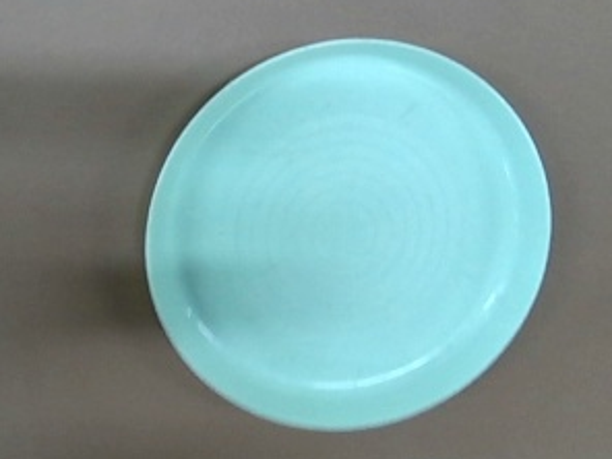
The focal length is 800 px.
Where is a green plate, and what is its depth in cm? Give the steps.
Location: (350, 218)
Edges: (147, 234), (548, 234)
Span in pixels = 548 - 147 = 401 px
True span: about 18.3 cm
Depth = focal length * true span / span in pixels = 800 * 18.3 / 401 = 36.5 cm
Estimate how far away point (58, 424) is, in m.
0.385
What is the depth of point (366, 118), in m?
0.359
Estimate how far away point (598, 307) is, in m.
0.394
